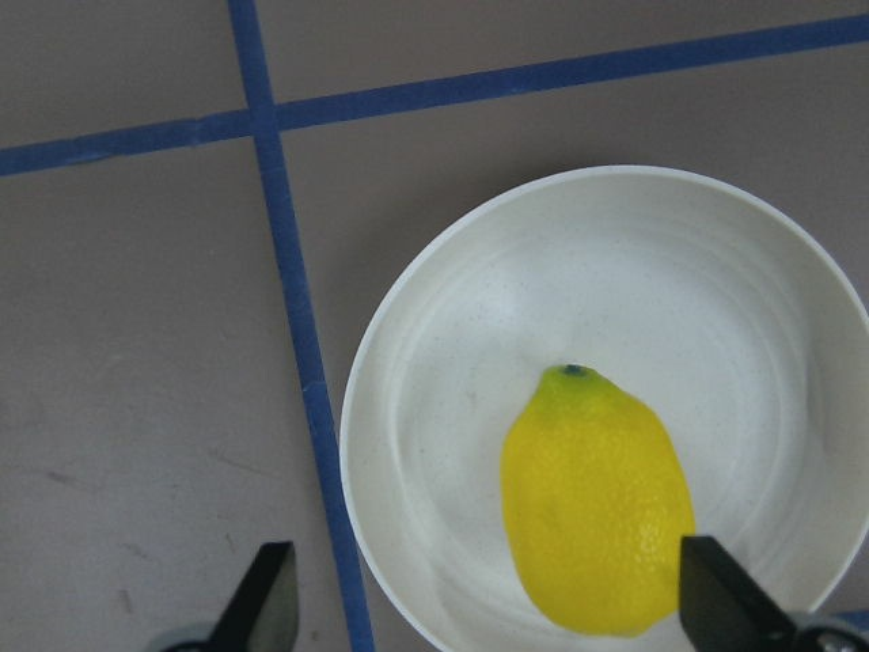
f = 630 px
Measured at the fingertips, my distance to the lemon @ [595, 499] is 44 mm.
